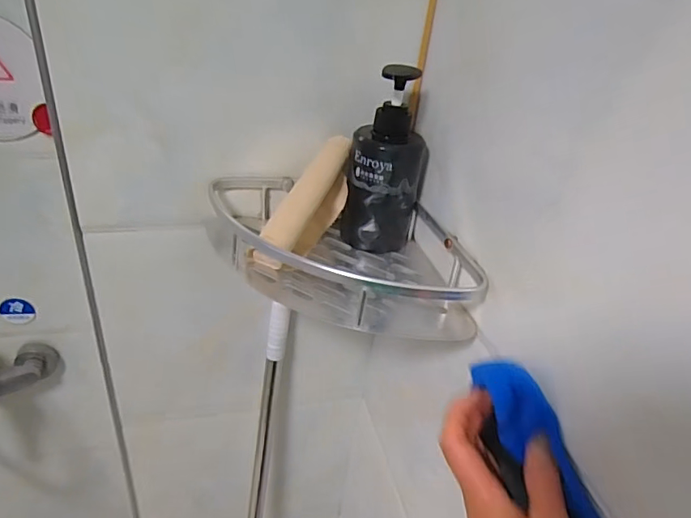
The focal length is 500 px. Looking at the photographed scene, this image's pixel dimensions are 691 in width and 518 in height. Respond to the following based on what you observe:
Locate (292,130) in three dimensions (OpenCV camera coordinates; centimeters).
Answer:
(-5.3, -13.0, 49.9)

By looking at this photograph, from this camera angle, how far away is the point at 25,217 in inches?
26.65

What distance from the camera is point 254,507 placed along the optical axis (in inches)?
27.81

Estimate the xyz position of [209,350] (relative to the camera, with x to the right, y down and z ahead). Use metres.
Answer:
(-0.177, 0.120, 0.638)

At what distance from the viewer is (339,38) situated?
467 millimetres

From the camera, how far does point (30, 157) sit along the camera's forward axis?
2.087ft

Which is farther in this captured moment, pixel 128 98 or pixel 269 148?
pixel 269 148

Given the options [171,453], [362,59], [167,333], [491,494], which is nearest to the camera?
[491,494]

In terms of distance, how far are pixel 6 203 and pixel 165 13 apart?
408 mm

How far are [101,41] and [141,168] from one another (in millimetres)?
117

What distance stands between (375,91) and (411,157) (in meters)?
0.079

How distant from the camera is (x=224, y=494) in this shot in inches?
31.70

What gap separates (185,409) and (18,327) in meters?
0.325

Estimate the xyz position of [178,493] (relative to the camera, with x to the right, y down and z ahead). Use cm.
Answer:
(-26.0, 36.5, 76.2)

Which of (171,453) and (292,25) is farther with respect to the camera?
(171,453)

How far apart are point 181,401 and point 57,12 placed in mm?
477

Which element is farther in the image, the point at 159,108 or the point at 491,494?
the point at 159,108

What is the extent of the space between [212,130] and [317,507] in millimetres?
696

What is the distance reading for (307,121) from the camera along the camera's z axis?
0.495 m

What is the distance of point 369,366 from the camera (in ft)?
2.273

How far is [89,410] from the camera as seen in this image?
0.892 metres

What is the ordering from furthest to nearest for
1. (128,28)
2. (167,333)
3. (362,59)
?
(167,333) → (362,59) → (128,28)

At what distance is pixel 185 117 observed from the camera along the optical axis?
0.472 m
